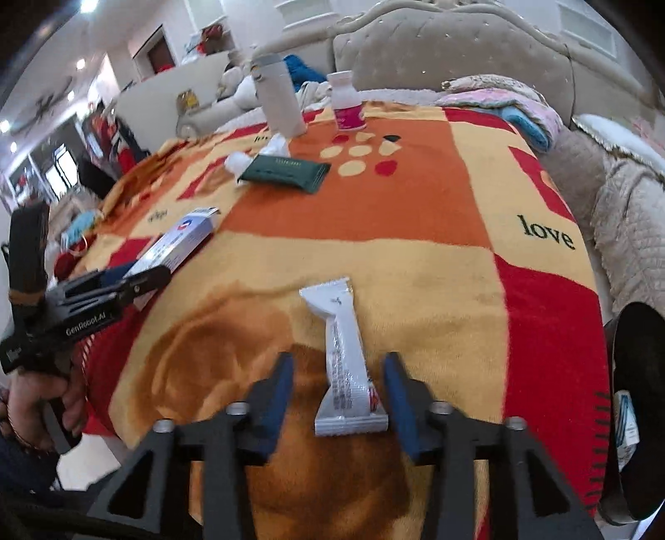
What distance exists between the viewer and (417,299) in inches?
5.38

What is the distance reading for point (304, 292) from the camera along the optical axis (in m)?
0.15

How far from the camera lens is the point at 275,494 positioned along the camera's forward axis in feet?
0.30

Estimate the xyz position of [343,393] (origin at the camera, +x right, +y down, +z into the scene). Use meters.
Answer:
(0.004, 0.043, 0.105)

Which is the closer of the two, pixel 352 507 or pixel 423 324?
pixel 352 507

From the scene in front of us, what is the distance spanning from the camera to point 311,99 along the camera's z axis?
42.32 inches

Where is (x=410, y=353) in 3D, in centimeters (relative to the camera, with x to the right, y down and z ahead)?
(3.7, 2.9, 12.1)

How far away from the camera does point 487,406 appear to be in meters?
0.09

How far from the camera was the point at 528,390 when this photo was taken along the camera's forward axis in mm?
91

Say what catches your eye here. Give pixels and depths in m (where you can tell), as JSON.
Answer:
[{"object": "black bin", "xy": [640, 411]}, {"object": "white snack wrapper", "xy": [344, 366], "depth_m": 0.112}]

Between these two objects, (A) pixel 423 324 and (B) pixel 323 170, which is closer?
(A) pixel 423 324

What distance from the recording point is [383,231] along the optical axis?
0.18 m

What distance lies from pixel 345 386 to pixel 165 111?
2075 millimetres

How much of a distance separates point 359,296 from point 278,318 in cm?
5.2

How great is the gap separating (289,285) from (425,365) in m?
0.10

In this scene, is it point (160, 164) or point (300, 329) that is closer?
point (300, 329)

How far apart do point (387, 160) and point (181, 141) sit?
31.64 inches

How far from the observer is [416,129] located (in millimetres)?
314
